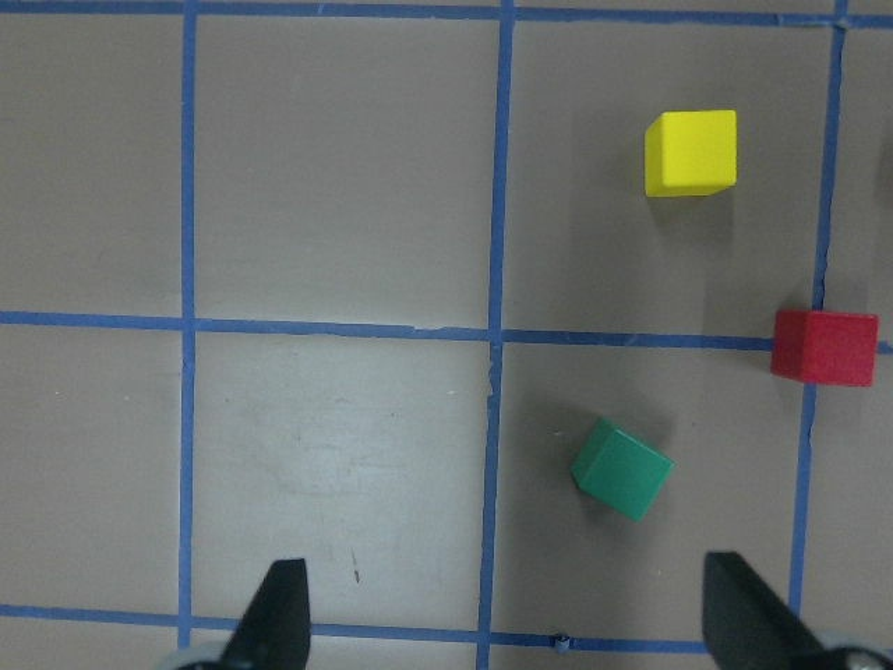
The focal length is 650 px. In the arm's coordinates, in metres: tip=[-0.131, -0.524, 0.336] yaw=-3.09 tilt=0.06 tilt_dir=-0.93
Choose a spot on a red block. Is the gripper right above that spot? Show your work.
Red block: at (823, 348)
Where the gripper would land: (482, 387)
Offset right in the picture ≈ 0.233 m
Offset up in the picture ≈ 0.033 m
Picture right, in the arm's axes = (cos(yaw), sin(yaw)) = (cos(-3.09), sin(-3.09)) = (-0.999, -0.052)
Picture up, in the arm's axes = (-sin(yaw), cos(yaw)) = (0.052, -0.999)
Move = offset right × picture right + offset up × picture up = 0.233 × (-0.999, -0.052) + 0.033 × (0.052, -0.999) = (-0.231, -0.045) m
Target = tip + move = (-0.131, -0.524) + (-0.231, -0.045) = (-0.362, -0.569) m
Distance to move = √((-0.231)² + (-0.045)²) = 0.235 m
Lined up (within 0.02 m)? 0.235 ≥ 0.02, so no
